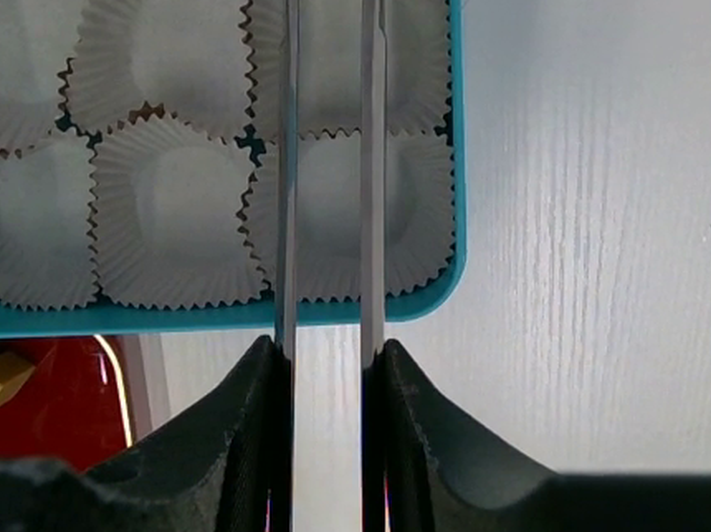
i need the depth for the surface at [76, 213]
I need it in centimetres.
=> 25.3
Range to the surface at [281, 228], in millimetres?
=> 229
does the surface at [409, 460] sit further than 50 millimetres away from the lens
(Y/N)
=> Y
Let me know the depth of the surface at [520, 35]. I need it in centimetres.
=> 23.2
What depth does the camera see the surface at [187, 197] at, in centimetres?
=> 25.1
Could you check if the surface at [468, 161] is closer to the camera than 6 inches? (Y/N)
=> N
